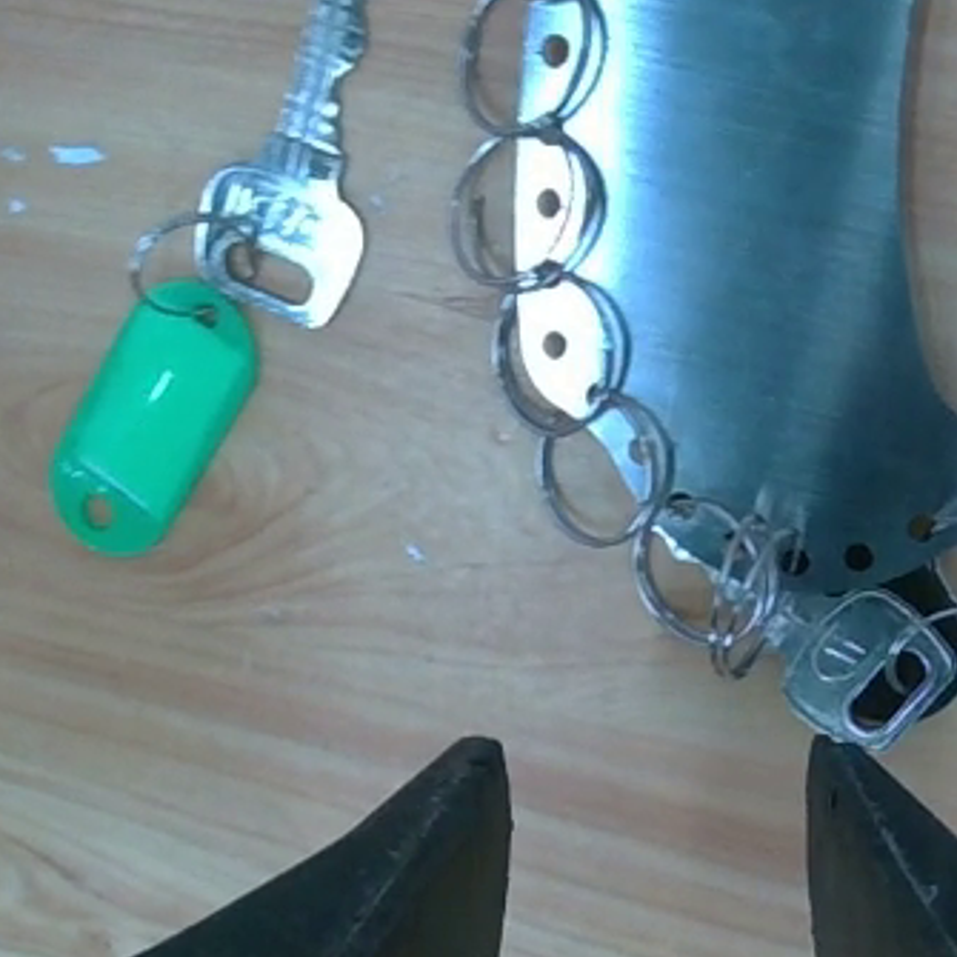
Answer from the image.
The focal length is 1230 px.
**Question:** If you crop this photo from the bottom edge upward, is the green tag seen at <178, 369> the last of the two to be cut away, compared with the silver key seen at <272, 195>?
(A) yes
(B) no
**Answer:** (B)

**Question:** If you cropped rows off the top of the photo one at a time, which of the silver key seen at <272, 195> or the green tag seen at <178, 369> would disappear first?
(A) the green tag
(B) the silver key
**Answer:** (B)

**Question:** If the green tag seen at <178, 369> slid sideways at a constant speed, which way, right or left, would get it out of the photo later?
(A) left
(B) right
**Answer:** (B)

